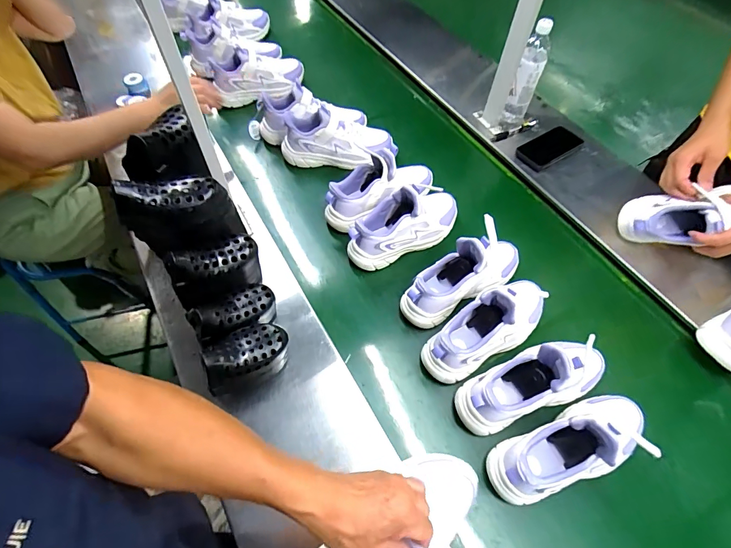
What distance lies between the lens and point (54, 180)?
0.916 m

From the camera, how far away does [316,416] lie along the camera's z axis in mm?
590

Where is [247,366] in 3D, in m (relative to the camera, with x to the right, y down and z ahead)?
(-0.163, 0.128, 0.539)

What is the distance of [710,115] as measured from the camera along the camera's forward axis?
646mm

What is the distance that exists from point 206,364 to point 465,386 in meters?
0.388

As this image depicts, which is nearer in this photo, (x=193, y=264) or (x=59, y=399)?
(x=59, y=399)

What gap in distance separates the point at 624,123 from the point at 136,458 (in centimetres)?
257.7

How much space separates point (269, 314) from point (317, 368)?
0.399 ft

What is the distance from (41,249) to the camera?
3.152ft

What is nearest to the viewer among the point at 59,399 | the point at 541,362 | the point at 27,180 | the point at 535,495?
the point at 59,399

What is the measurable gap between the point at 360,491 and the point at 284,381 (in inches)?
11.55

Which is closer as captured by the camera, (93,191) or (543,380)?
(543,380)

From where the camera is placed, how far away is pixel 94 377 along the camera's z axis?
1.006 feet

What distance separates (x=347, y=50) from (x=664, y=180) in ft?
3.150

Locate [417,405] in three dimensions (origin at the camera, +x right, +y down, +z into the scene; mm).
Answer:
(86, 217, 642)

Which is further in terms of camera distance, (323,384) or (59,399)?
(323,384)

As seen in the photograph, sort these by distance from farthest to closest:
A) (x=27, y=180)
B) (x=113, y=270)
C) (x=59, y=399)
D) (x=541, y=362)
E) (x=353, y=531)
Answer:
(x=113, y=270)
(x=27, y=180)
(x=541, y=362)
(x=353, y=531)
(x=59, y=399)

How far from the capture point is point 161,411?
12.58 inches

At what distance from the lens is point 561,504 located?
564 millimetres

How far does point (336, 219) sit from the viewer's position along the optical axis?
79.4cm

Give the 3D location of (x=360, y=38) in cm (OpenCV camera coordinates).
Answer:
(-1.5, -71.7, 118.3)

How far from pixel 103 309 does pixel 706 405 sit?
1757mm

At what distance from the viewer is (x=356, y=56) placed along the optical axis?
1215mm
